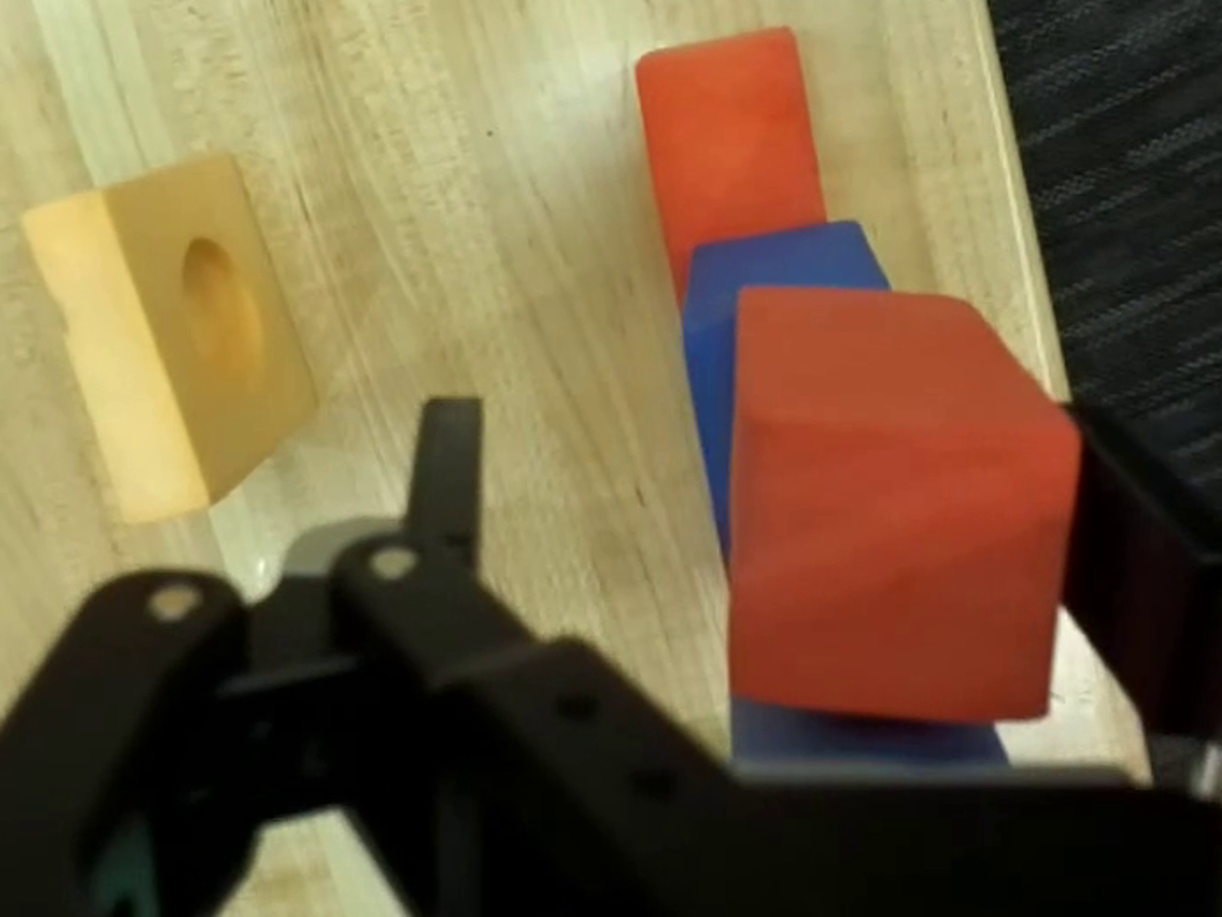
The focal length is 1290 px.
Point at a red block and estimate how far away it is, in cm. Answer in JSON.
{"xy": [901, 431], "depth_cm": 14.6}
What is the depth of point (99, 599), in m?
0.111
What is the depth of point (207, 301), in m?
0.323
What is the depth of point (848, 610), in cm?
14.9
